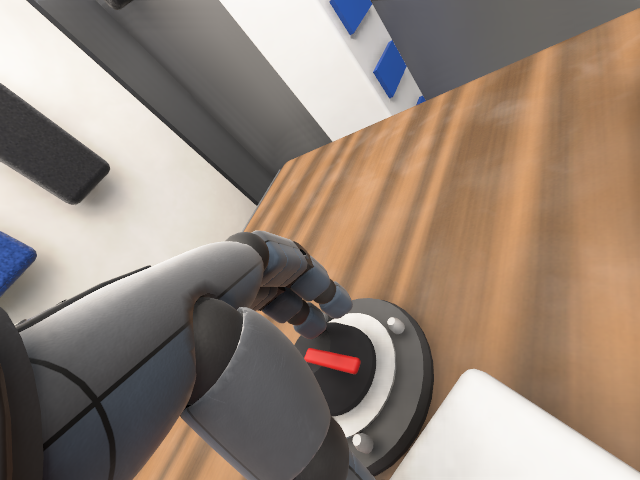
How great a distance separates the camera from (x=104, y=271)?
125.9 centimetres

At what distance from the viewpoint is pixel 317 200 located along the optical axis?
38.9 cm

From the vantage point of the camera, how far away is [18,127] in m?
1.02

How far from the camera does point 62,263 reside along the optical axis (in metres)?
1.17

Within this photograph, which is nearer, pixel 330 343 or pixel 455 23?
pixel 330 343

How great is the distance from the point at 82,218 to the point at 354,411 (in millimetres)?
1407

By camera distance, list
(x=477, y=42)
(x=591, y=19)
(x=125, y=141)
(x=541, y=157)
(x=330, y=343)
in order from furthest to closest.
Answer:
(x=125, y=141) > (x=477, y=42) > (x=591, y=19) > (x=541, y=157) > (x=330, y=343)

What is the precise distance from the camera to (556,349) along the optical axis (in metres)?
0.15

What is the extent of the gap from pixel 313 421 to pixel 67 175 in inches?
53.38

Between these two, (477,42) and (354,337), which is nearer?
(354,337)

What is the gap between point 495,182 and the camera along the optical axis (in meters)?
0.23

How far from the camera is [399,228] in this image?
265mm

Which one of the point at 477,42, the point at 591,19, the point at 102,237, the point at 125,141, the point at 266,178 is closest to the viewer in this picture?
the point at 591,19

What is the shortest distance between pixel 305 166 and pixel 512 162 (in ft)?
0.99

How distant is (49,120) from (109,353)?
4.645ft

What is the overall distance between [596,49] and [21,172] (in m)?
1.41

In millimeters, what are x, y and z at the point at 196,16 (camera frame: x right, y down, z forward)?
(-487, -881, 1274)

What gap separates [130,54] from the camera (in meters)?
1.47

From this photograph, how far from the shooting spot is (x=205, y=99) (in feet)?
5.37

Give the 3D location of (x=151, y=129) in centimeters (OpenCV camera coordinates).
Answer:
(-74.7, -49.0, 143.3)

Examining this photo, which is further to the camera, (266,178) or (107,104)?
(266,178)

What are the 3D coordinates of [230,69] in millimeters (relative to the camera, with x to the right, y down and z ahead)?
(-394, -751, 1424)

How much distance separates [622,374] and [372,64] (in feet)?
3.09
